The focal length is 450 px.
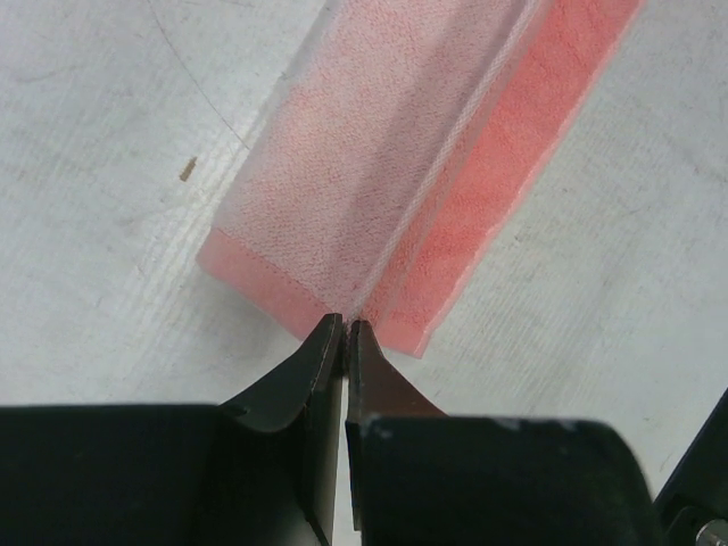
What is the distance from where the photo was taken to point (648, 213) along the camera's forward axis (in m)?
0.25

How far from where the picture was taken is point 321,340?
0.391 feet

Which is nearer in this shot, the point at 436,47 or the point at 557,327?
the point at 436,47

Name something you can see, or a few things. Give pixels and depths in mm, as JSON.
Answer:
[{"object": "pink towel", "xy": [375, 171], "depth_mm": 210}]

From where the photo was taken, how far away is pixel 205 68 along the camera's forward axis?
0.655ft

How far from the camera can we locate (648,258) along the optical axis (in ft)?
0.84

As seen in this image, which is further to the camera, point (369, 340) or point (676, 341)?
point (676, 341)

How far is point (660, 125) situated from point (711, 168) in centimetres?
4.4

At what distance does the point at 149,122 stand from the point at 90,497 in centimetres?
20.4

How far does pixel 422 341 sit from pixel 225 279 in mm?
106

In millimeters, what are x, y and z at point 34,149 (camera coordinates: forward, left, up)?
(193, 143, 56)

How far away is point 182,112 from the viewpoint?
201 millimetres

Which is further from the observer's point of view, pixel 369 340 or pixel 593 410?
pixel 593 410

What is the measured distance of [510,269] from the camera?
243mm

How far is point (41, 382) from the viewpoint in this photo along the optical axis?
8.27 inches

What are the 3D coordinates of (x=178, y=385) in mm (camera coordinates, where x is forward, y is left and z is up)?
(222, 92, -53)

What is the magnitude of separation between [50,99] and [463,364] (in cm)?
23.5

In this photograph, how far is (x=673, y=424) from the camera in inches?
11.11
